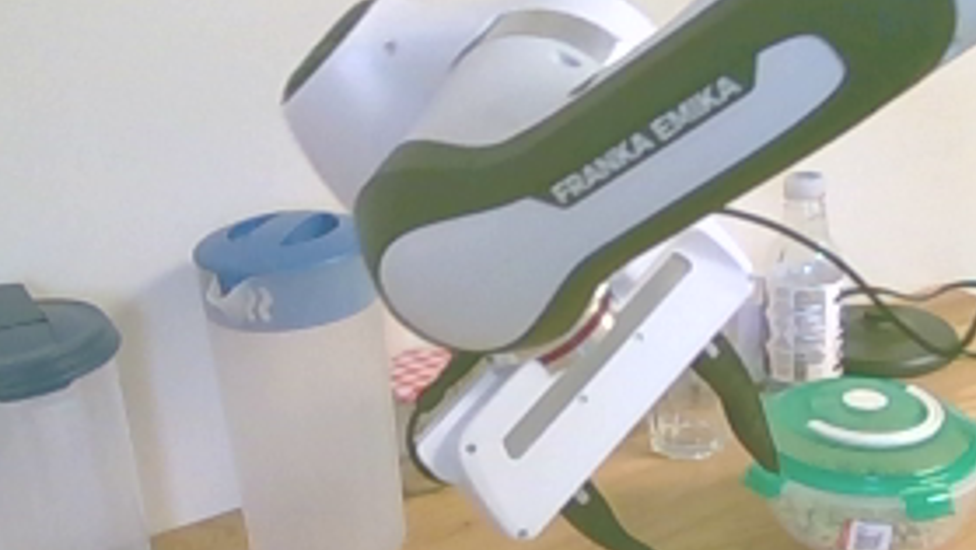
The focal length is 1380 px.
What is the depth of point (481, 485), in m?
0.705
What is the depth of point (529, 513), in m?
0.720
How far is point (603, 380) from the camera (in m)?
0.726
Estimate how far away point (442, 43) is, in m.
0.606
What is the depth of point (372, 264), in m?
0.551
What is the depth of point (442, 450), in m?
0.703
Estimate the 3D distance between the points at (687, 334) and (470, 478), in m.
0.143
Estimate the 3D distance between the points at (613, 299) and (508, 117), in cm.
19.4
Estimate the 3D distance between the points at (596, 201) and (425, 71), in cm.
15.2
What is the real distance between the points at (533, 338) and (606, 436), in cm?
18.7
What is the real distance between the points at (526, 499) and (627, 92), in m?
0.297
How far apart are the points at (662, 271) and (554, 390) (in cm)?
8.7
